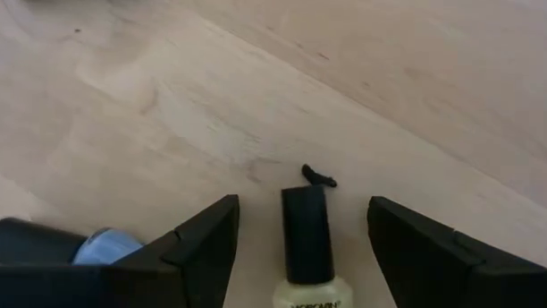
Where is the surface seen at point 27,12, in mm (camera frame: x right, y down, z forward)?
(-96, -55, 111)

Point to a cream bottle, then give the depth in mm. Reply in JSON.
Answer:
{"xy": [309, 262], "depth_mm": 91}

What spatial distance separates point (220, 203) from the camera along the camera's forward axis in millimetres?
96

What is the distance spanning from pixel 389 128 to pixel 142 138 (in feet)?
0.295

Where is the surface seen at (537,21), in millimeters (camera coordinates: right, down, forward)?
(96, -48, 104)

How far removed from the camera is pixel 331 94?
10.5 centimetres

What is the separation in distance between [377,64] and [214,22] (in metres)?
0.063

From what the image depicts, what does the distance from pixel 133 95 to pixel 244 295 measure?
0.083 metres

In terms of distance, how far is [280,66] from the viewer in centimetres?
10.7

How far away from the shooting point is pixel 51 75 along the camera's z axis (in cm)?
10.9

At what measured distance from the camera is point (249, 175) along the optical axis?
10.4 centimetres

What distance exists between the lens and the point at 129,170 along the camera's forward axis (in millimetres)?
106

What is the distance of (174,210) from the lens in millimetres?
104

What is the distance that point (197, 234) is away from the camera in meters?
0.072

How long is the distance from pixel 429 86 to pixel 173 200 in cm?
10.1
